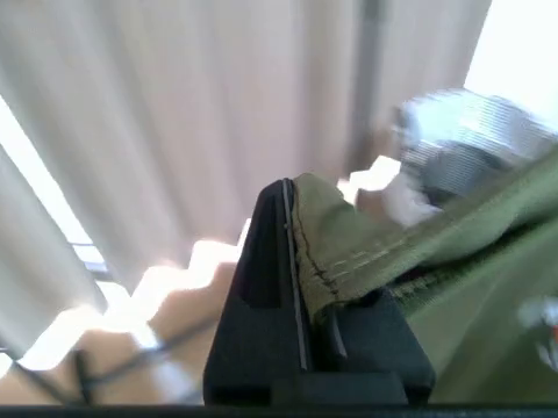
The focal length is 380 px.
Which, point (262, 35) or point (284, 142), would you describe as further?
point (284, 142)

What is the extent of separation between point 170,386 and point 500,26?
56.29 inches

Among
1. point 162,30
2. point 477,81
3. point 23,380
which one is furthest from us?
point 477,81

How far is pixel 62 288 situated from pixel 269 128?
658 mm

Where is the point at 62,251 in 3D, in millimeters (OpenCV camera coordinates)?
(-502, 98, 852)

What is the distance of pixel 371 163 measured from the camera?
1.25 meters

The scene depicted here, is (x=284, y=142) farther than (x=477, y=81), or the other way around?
(x=477, y=81)

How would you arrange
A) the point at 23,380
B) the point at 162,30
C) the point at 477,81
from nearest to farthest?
the point at 162,30 → the point at 23,380 → the point at 477,81

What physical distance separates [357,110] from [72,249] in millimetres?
818

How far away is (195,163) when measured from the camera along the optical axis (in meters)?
0.90

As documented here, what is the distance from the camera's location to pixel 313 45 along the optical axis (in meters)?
0.87

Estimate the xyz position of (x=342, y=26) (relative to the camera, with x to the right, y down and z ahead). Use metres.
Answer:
(0.145, -0.422, 0.874)

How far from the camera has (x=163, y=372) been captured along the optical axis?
0.95 meters

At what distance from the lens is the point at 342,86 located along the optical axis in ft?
3.22

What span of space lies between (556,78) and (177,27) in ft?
3.68

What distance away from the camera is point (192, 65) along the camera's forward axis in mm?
758

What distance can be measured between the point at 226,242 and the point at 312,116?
1.430 ft

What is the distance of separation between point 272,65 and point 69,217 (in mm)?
563

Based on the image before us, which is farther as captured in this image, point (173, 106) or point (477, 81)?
point (477, 81)

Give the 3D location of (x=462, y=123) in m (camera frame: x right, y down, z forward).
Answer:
(0.474, -0.222, 0.993)

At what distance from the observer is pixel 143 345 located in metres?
1.00

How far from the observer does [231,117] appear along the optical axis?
0.88 metres

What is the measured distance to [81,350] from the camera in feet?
3.22
